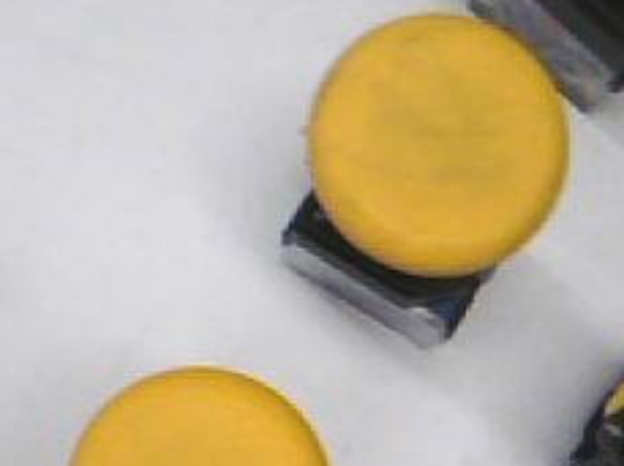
Prompt: Should a planner that only sees the right half of the picture be able to grasp the yellow button located at 440,134?
Options: yes | no
Response: yes

Prompt: If the arm reached for the image centre instead of the yellow button located at 440,134, which way would it be off from the yellow button located at 440,134, right or left?
Options: left | right
Response: left

